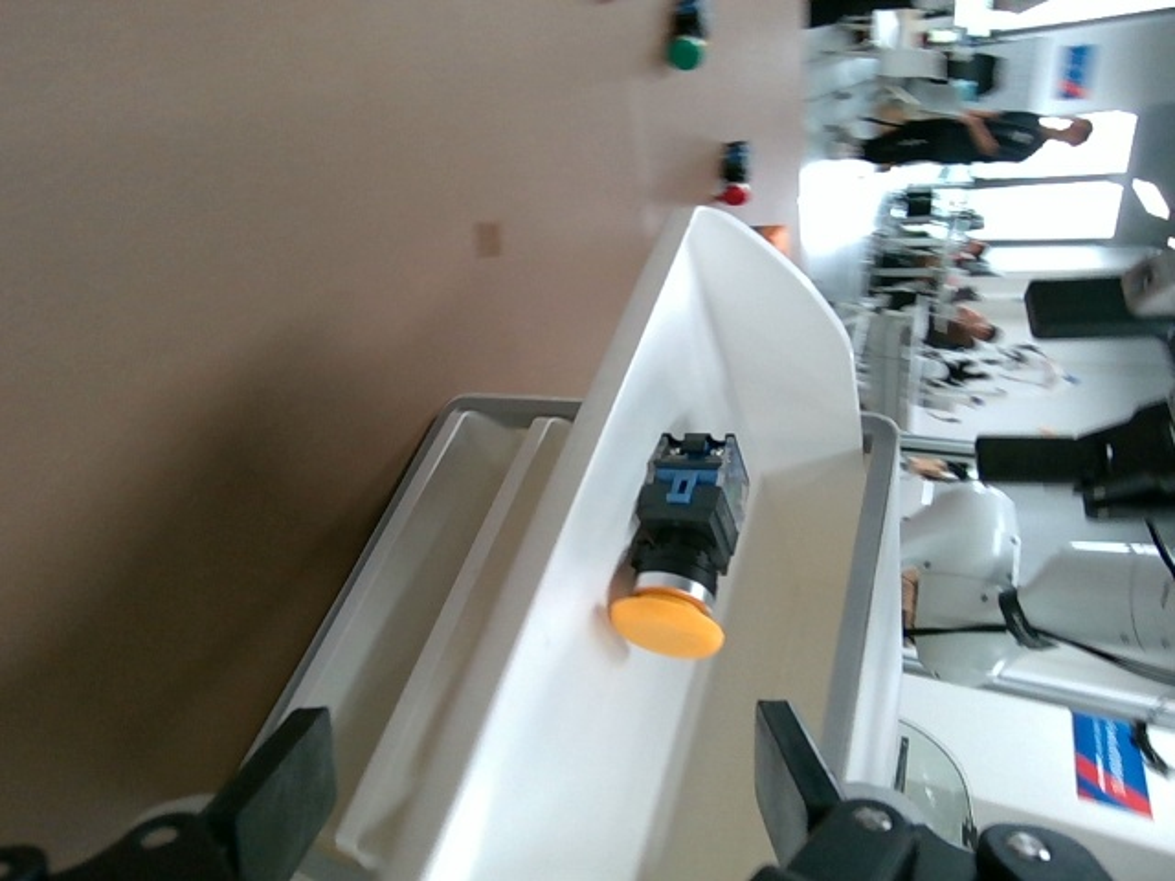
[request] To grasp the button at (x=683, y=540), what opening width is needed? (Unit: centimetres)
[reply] 3.7 centimetres
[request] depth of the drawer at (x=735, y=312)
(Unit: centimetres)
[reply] 31.9 centimetres
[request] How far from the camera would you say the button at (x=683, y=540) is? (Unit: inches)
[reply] 10.2 inches
